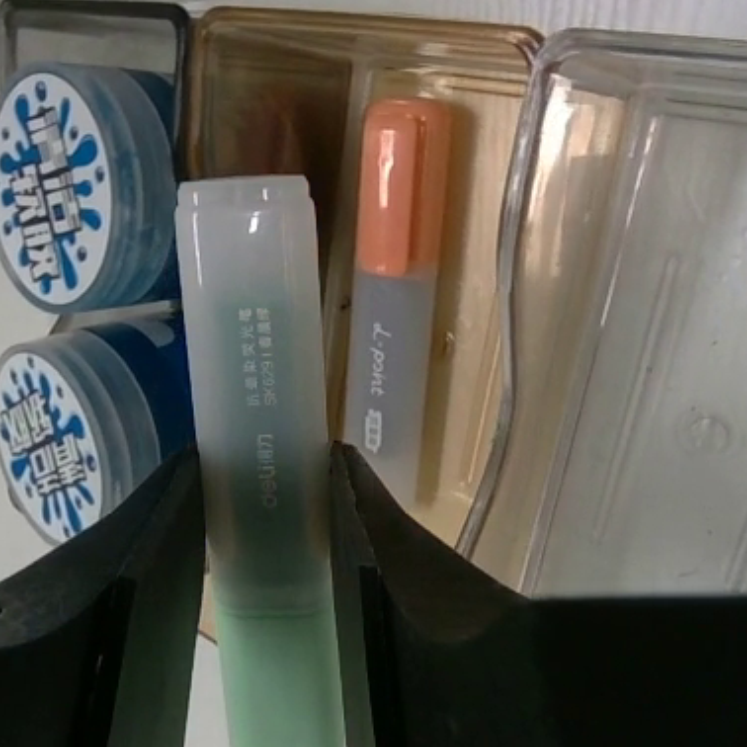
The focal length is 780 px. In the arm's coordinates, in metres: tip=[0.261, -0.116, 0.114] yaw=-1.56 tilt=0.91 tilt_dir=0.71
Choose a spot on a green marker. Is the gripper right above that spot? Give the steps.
Green marker: pixel (244, 228)
Going straight down, the gripper lands at: (475, 377)
Gap right in the image ≈ 0.006 m, after correcting for the viewing angle (in raw pixels, the point is left of the landing spot)
Gap up in the image ≈ 0.045 m
Image right, in the arm's axes = (cos(yaw), sin(yaw)) = (cos(-1.56), sin(-1.56)) = (0.011, -1.000)
Image up, in the arm's axes = (-sin(yaw), cos(yaw)) = (1.000, 0.011)
Move = gap right × image right + gap up × image up = 0.006 × (0.011, -1.000) + 0.045 × (1.000, 0.011) = (0.045, -0.006) m
Target = tip + move = (0.261, -0.116) + (0.045, -0.006) = (0.306, -0.122) m
Length of the move = √(0.045² + (-0.006)²) = 0.045 m
Lined up (within 0.02 m)? 0.045 ≥ 0.02, so no
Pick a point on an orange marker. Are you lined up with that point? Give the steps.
Orange marker: pixel (406, 129)
Going straight down, the gripper lands at: (475, 377)
Gap right in the image ≈ -0.013 m
Gap up in the image ≈ 0.064 m
Image right, in the arm's axes = (cos(yaw), sin(yaw)) = (cos(-1.56), sin(-1.56)) = (0.011, -1.000)
Image up, in the arm's axes = (-sin(yaw), cos(yaw)) = (1.000, 0.011)
Move = gap right × image right + gap up × image up = -0.013 × (0.011, -1.000) + 0.064 × (1.000, 0.011) = (0.064, 0.014) m
Target = tip + move = (0.261, -0.116) + (0.064, 0.014) = (0.325, -0.102) m
Length of the move = √(0.064² + 0.014²) = 0.066 m
Lined up (within 0.02 m)? 0.066 ≥ 0.02, so no
